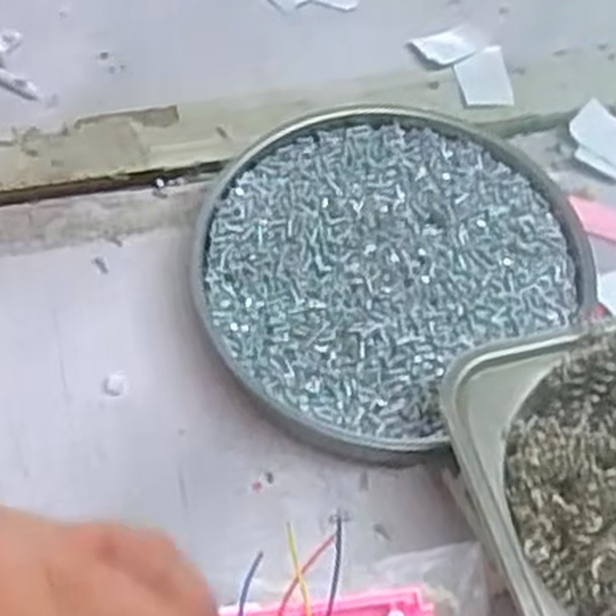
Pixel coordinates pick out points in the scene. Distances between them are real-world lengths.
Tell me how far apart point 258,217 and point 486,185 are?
3.31 inches

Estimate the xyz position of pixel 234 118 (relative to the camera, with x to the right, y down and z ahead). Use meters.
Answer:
(-0.029, -0.074, 0.393)

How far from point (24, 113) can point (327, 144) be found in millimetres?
120

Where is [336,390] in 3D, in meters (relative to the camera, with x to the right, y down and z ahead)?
(0.010, 0.028, 0.334)

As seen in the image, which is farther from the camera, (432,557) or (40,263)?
(40,263)

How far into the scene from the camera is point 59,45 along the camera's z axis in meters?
0.413

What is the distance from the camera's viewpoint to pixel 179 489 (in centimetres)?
32.5

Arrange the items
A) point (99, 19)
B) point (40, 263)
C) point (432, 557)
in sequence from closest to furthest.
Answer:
point (432, 557)
point (40, 263)
point (99, 19)

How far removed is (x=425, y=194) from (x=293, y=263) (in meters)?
0.055

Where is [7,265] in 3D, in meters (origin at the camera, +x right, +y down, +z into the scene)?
(-0.110, -0.016, 0.365)

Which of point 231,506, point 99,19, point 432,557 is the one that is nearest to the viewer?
point 432,557

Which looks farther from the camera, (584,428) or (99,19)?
(99,19)

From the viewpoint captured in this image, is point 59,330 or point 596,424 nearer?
point 596,424

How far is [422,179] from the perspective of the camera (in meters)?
0.369

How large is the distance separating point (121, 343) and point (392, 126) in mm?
130

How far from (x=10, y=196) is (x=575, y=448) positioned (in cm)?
22.2

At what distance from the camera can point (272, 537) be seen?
31.9 centimetres

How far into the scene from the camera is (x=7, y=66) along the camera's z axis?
399 millimetres

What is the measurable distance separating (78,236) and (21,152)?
0.042 metres

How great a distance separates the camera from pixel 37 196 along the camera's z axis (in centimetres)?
37.7

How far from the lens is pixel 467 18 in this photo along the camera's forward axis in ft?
1.417

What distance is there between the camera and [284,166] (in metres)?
0.369

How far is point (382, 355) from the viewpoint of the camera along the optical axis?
338mm
